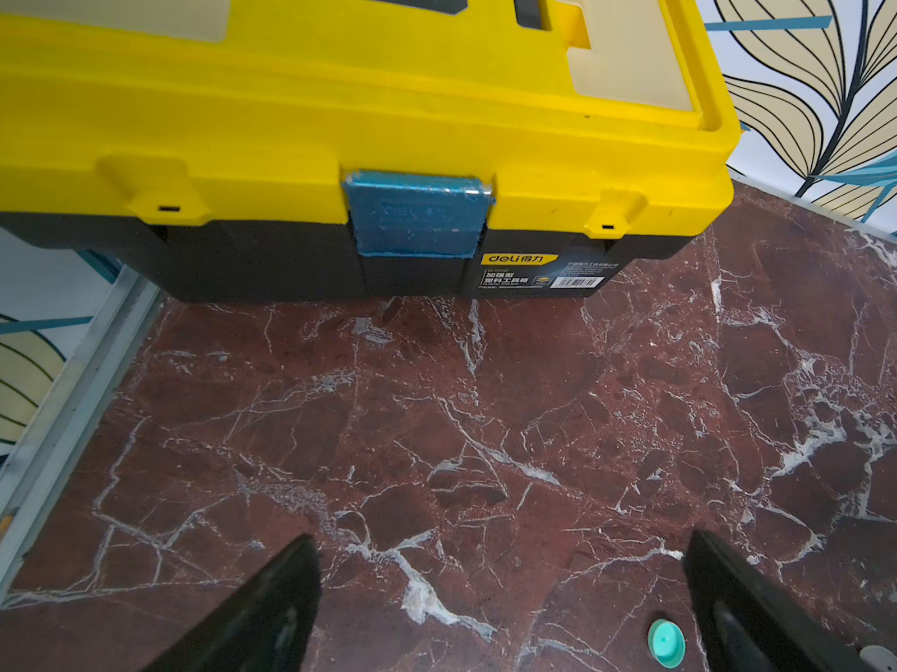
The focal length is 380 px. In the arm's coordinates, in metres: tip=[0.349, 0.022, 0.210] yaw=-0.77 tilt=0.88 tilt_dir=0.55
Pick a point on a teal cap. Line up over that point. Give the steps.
Teal cap: pixel (667, 644)
Where the gripper would land: (426, 512)
Offset right in the image ≈ 0.183 m
Offset up in the image ≈ -0.086 m
Image right, in the arm's axes = (cos(yaw), sin(yaw)) = (cos(-0.77), sin(-0.77)) = (0.718, -0.696)
Image up, in the arm's axes = (-sin(yaw), cos(yaw)) = (0.696, 0.718)
Move = offset right · image right + offset up · image up = 0.183 · (0.718, -0.696) + (-0.086) · (0.696, 0.718) = (0.072, -0.189) m
Goal = tip + move = (0.349, 0.022) + (0.072, -0.189) = (0.421, -0.167) m
Length of the move = √(0.072² + (-0.189)²) = 0.202 m
Already lined up (within 0.02 m)? 0.202 ≥ 0.02, so no
